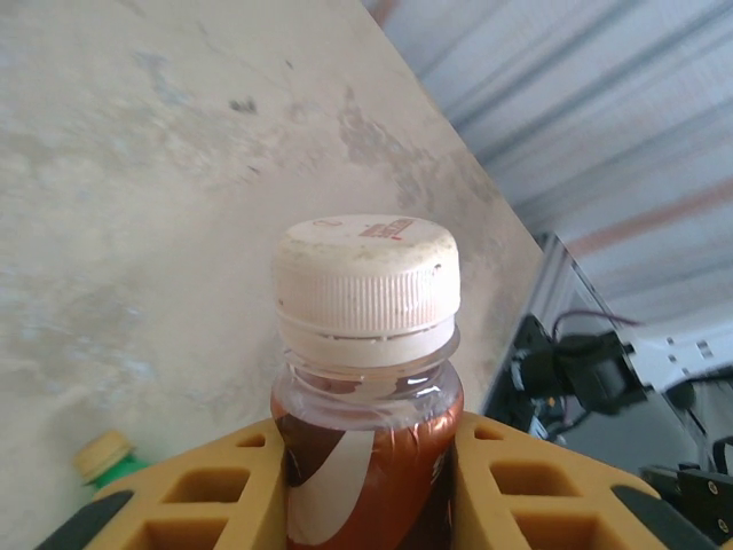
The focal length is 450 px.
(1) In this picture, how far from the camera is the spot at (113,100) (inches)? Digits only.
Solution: 14.9
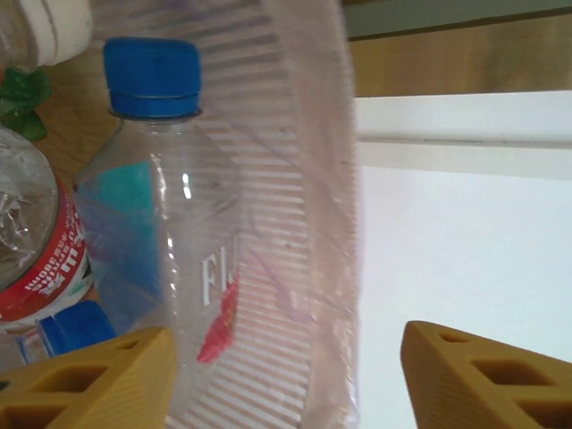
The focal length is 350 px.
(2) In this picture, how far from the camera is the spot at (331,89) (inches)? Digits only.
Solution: 4.8
